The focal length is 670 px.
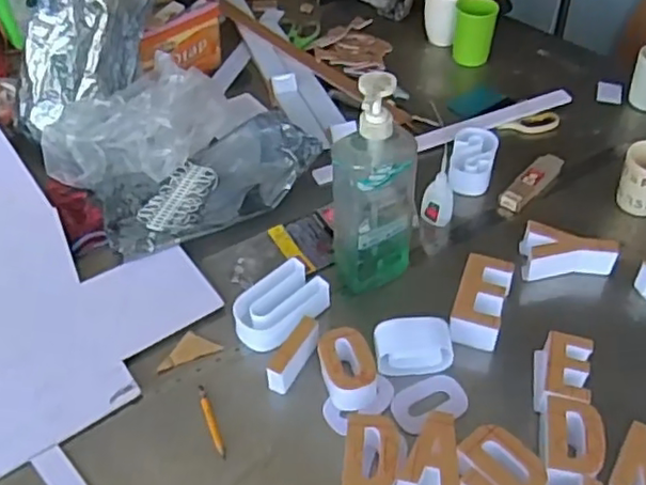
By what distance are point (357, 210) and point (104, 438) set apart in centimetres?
36.6

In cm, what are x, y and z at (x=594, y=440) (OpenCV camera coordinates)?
(27.1, 19.8, 66.1)

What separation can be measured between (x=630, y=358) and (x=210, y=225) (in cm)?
57.2

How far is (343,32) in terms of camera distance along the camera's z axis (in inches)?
50.23

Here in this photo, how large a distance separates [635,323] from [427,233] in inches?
11.65

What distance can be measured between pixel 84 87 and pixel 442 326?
2.033 feet

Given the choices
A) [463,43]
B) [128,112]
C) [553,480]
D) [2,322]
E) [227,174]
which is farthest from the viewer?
[463,43]

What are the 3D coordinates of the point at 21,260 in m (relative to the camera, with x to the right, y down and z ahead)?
(-0.391, 0.023, 0.884)

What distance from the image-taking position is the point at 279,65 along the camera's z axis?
1.179m

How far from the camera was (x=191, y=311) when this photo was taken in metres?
0.823

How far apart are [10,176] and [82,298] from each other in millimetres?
263

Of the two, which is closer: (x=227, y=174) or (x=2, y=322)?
(x=2, y=322)

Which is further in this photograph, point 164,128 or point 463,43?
point 463,43

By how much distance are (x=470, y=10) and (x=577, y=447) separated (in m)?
0.790

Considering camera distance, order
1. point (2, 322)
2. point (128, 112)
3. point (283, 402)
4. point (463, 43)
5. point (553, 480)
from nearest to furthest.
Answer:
point (553, 480)
point (283, 402)
point (2, 322)
point (128, 112)
point (463, 43)

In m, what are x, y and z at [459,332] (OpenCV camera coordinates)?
(0.160, 0.106, 0.781)

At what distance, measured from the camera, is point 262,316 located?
79.2 centimetres

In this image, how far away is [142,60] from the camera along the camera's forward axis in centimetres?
109.8

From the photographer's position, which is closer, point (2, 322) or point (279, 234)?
point (2, 322)

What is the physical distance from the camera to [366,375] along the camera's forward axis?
0.718 m

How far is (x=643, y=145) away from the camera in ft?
2.930

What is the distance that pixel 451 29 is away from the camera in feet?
4.066

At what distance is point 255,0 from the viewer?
1390 mm
